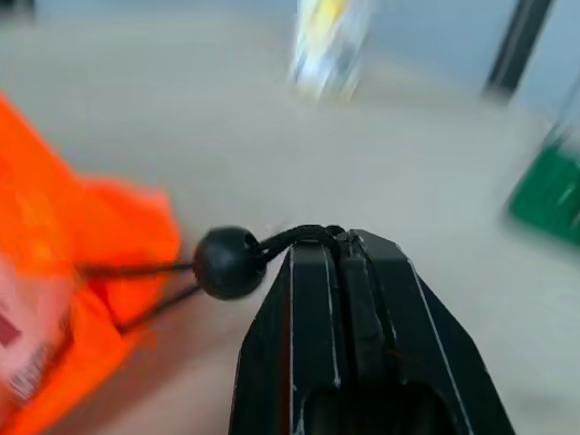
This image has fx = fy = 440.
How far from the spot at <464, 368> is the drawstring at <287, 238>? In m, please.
0.045 metres
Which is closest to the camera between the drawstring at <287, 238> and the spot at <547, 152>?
the drawstring at <287, 238>
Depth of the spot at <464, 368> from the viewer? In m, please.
0.061 metres
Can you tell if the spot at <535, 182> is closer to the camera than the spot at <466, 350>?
no
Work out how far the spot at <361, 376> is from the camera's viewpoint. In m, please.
0.059 metres
